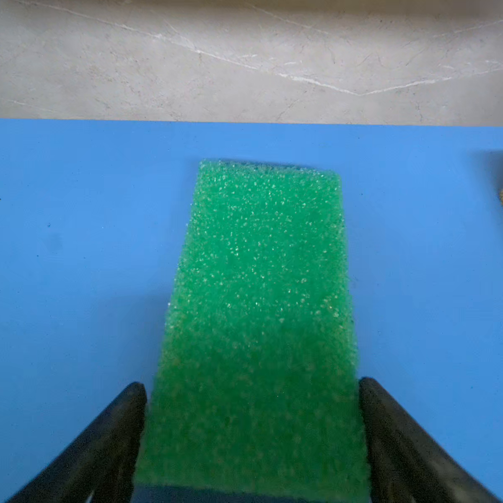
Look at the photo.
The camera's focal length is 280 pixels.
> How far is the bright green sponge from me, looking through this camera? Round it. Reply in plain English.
The bright green sponge is at a depth of 10 cm.
